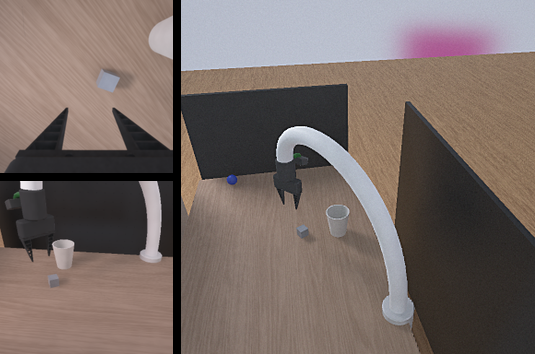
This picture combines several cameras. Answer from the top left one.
[request] Where's the cube at pixel column 107, row 80 relative to the claw, left or right?
[reply] Right.
[request] fingers -> the cup at pixel column 171, row 37: lateral, vertical, depth?
[reply] Right 100 millimetres; up 80 millimetres; forward 35 millimetres.
[request] What vertical offset, in the gripper frame, lies between the cube at pixel column 107, row 80 and the gripper's approach axis?
[reply] Up 12 millimetres.
